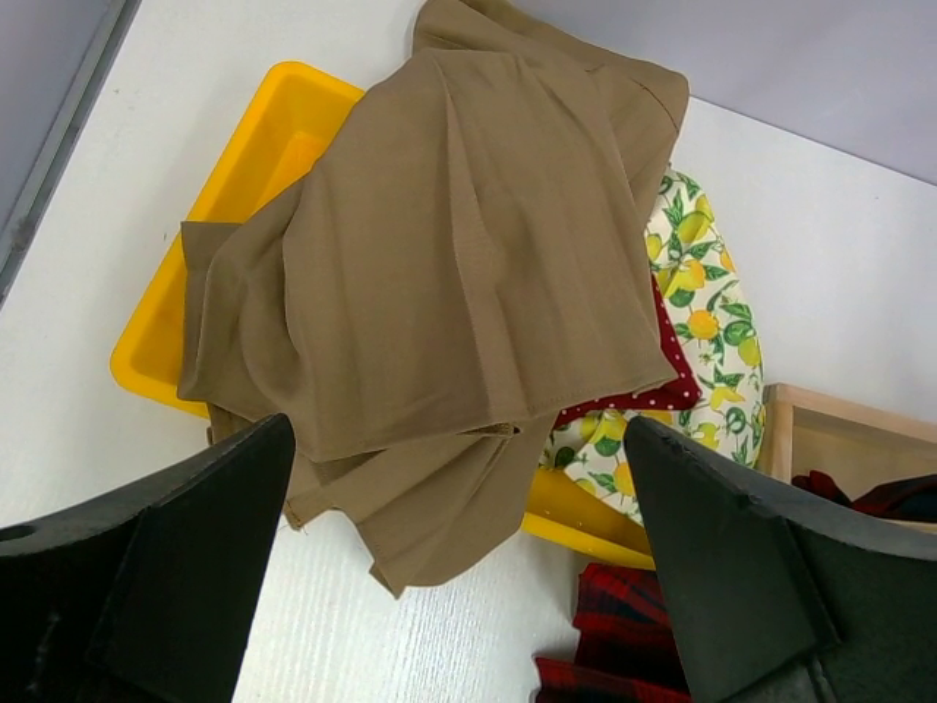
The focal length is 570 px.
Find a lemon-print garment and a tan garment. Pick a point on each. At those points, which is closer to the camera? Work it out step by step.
Lemon-print garment: pixel (707, 308), depth ≈ 41.9 cm
Tan garment: pixel (447, 284), depth ≈ 29.3 cm
Depths: 29.3 < 41.9
Closer: tan garment
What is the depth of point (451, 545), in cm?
34.5
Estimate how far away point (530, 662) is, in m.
0.392
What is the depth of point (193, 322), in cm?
32.4
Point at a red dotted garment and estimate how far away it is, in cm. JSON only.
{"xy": [681, 394], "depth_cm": 36.9}
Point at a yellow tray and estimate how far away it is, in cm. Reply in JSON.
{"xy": [300, 106], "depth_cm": 40.9}
